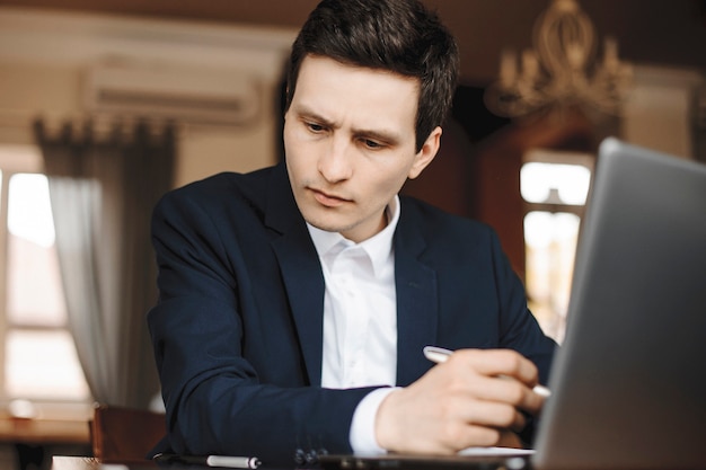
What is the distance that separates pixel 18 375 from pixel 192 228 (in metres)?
5.85

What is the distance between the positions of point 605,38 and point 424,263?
5445 mm

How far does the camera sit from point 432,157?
5.42 feet

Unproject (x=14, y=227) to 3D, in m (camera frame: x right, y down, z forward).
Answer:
(-2.58, -0.06, 6.90)

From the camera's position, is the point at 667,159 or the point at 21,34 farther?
the point at 21,34

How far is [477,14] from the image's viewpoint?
6098 mm

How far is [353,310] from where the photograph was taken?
1545 millimetres

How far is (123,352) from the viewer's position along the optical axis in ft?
21.7

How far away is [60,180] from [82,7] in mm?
1270

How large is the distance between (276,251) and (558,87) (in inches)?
153

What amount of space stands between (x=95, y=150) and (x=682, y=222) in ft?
21.1

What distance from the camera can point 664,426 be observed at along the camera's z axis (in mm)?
787

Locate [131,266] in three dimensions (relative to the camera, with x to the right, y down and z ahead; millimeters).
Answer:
(-1641, 234, 6711)

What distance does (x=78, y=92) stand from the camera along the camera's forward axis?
6754 mm

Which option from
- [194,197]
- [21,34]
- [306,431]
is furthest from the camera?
[21,34]

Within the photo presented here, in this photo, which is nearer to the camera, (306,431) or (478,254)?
(306,431)

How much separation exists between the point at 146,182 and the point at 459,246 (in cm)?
535

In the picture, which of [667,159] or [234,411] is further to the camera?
[234,411]

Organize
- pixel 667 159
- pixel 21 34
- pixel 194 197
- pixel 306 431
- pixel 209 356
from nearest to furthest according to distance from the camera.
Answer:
pixel 667 159 < pixel 306 431 < pixel 209 356 < pixel 194 197 < pixel 21 34

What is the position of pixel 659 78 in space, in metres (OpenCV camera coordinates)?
(2.48, -1.27, 7.33)

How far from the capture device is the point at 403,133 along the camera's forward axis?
1.41 metres

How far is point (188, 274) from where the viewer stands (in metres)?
1.37

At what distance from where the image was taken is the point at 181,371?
3.93 ft
